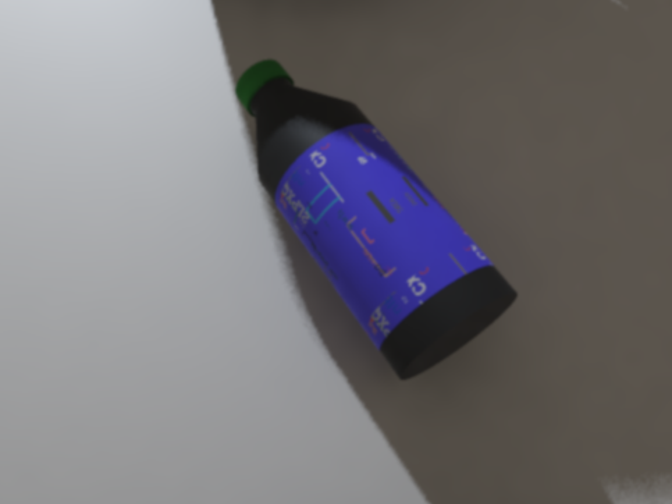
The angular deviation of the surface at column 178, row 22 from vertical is 90 degrees.
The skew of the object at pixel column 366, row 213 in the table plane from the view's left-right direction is 56 degrees.
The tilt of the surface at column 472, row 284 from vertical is 78 degrees.
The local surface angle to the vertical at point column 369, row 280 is 40 degrees.
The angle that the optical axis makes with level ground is 64 degrees.
